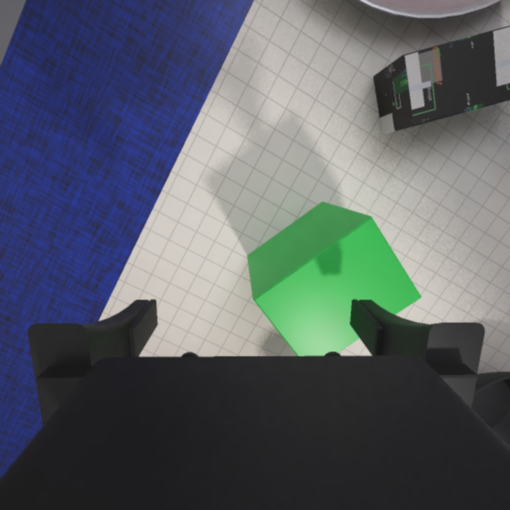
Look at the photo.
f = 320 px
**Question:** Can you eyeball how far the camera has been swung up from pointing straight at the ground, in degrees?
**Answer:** 14 degrees

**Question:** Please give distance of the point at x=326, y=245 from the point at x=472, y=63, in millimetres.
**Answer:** 138 mm

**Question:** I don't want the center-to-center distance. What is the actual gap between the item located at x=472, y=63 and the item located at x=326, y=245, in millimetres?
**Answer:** 61 mm

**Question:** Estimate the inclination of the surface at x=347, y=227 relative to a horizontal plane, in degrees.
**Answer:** 89 degrees

